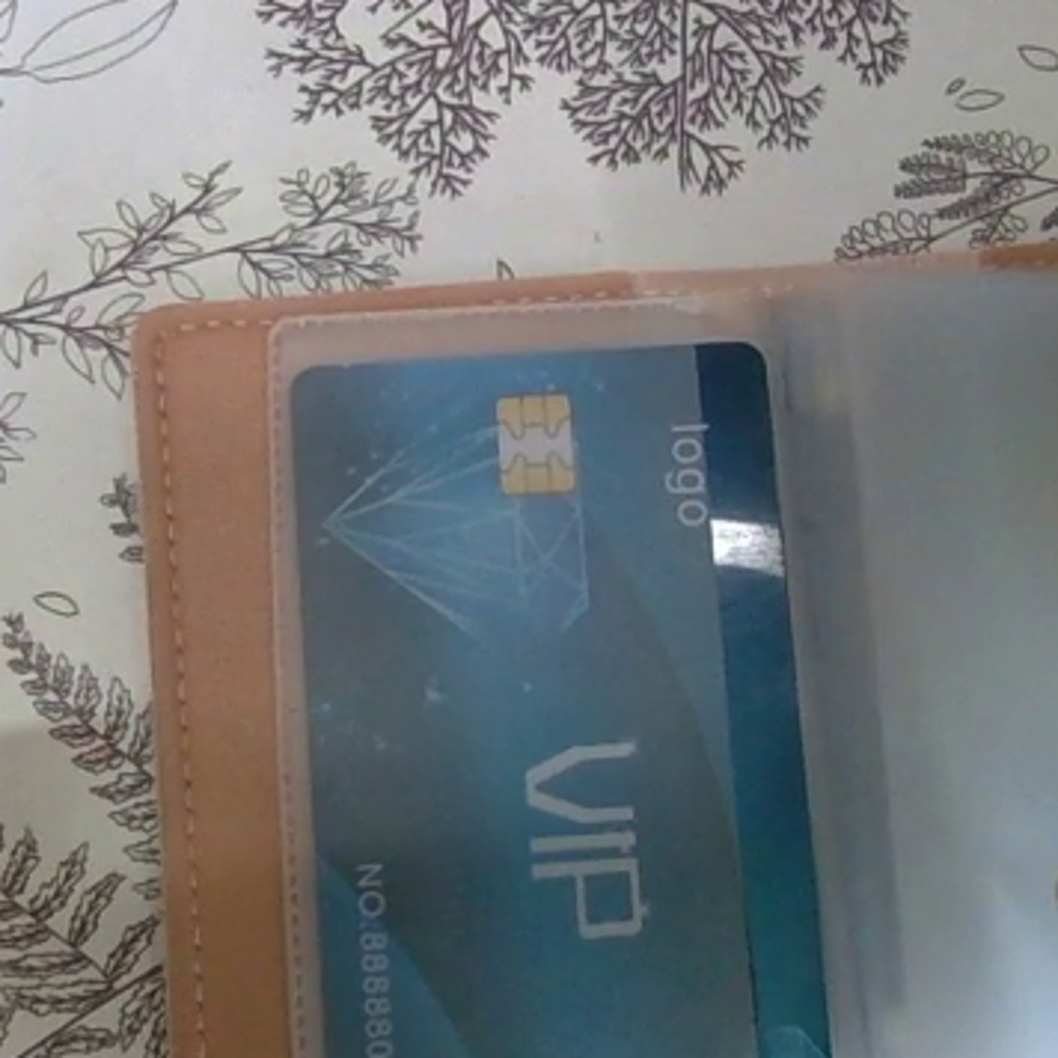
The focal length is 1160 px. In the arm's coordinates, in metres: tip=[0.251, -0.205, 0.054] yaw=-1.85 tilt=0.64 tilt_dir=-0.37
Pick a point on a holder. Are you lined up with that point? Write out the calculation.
Holder: at (203, 696)
Where the gripper would land, going straight down: (463, 801)
Gap right in the picture ≈ -0.029 m
Gap up in the picture ≈ 0.011 m
Picture right, in the arm's axes = (cos(yaw), sin(yaw)) = (cos(-1.85), sin(-1.85)) = (-0.276, -0.961)
Picture up, in the arm's axes = (-sin(yaw), cos(yaw)) = (0.961, -0.276)
Move = gap right × picture right + gap up × picture up = -0.029 × (-0.276, -0.961) + 0.011 × (0.961, -0.276) = (0.019, 0.025) m
Target = tip + move = (0.251, -0.205) + (0.019, 0.025) = (0.270, -0.180) m
Distance to move = √(0.019² + 0.025²) = 0.031 m
Lined up (within 0.02 m)? 0.031 ≥ 0.02, so no
